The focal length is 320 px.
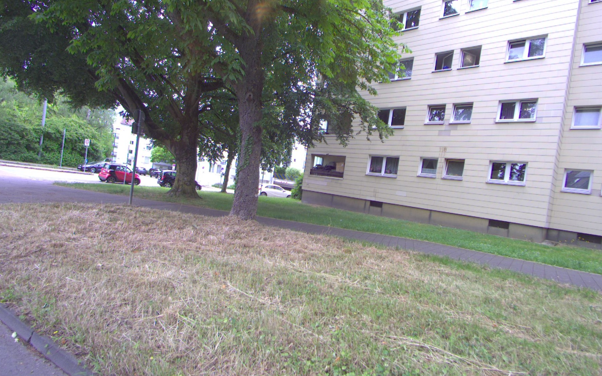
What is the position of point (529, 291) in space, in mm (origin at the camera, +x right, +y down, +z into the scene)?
(3574, 1562, 5094)

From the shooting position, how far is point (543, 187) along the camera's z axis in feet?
44.2

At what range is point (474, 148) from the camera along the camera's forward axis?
15.3 meters

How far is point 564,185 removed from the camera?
1431 centimetres

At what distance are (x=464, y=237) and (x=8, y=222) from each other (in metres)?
13.5

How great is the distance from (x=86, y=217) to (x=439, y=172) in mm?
14931

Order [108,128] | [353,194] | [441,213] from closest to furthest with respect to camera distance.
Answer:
[441,213], [353,194], [108,128]

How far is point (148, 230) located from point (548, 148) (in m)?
15.2

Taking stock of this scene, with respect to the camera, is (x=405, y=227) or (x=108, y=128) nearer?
(x=405, y=227)

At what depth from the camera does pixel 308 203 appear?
72.0 feet

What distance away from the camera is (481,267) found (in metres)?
6.50

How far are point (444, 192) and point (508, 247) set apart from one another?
5.78 m

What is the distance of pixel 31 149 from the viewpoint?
35.3m

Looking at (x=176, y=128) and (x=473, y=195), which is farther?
(x=176, y=128)

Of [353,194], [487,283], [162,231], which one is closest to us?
[487,283]

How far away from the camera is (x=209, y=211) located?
1187 cm

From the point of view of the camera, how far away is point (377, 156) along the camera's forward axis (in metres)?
19.0

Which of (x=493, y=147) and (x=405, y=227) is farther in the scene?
(x=493, y=147)

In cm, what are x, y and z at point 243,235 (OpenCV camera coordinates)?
(-112, 90, 634)

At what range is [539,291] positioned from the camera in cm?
509

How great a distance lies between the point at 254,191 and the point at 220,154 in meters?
14.4

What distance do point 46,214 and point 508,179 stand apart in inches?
646

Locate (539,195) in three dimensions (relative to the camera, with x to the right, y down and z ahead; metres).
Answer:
(9.86, 0.32, 13.55)
